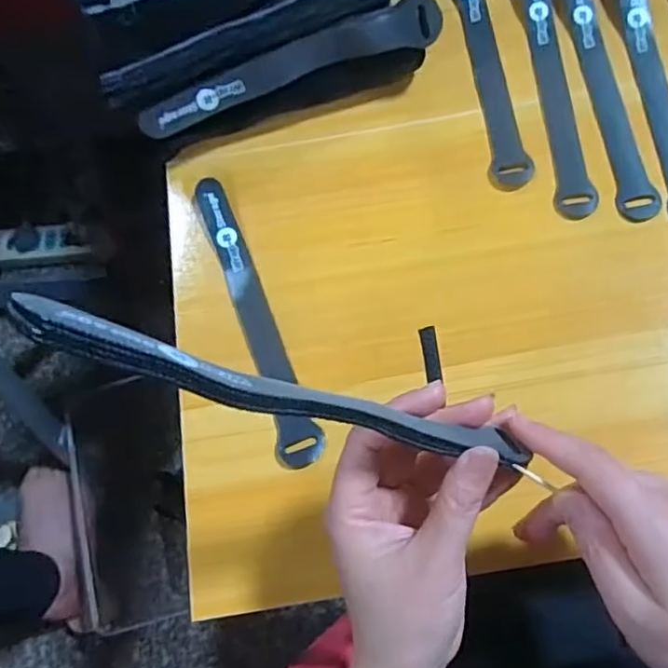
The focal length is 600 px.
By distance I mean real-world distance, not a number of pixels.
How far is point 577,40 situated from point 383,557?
394 mm

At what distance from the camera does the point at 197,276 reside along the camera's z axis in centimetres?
42.9

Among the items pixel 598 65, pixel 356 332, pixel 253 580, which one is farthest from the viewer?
pixel 598 65

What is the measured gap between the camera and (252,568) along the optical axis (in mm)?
349

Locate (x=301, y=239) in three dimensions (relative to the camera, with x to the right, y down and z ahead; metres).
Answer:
(-0.018, -0.061, 0.419)

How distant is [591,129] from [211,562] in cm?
36.9

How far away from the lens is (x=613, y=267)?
1.197 ft

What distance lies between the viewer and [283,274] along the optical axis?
0.41 metres

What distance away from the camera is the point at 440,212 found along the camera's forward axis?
0.41 meters

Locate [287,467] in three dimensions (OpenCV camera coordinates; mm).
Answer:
(-26, 81, 366)

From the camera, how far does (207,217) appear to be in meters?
0.44

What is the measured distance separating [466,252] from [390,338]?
7.7 cm

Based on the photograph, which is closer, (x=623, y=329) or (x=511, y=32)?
(x=623, y=329)

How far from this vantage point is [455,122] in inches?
17.09

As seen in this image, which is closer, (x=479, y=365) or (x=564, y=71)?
(x=479, y=365)

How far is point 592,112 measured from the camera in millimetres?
411

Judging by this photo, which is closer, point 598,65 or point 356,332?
point 356,332

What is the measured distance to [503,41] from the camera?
1.469ft

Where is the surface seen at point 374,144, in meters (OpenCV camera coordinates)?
(0.032, -0.131, 0.441)

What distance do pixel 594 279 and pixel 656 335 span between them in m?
0.05

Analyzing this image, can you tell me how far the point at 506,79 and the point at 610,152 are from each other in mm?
93

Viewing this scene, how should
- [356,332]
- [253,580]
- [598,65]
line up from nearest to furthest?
[253,580], [356,332], [598,65]

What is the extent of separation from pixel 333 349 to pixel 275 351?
1.44 inches
